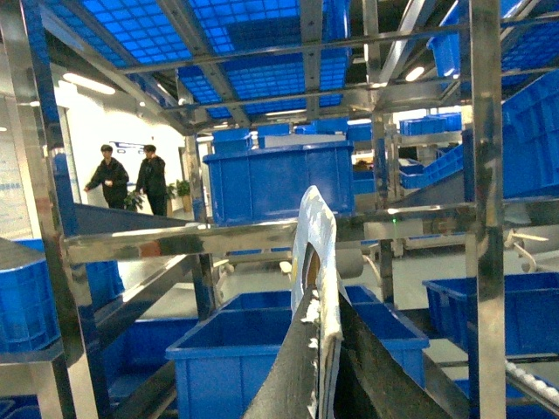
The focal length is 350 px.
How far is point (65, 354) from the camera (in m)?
0.57
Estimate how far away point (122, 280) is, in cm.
100.8
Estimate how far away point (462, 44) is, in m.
0.48
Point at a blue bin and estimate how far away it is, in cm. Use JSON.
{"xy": [258, 185], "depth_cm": 82.1}
